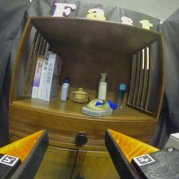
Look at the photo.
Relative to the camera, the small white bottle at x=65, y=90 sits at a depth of 61.9 centimeters.
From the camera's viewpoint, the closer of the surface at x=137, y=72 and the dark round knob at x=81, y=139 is the dark round knob at x=81, y=139.
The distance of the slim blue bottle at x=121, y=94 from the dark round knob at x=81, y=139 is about 41.6 centimeters.
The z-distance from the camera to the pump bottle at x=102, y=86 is 67.8 centimeters.
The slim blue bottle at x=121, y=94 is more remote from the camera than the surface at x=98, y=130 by 29.2 centimeters.
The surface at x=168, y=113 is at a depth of 108.2 centimeters.
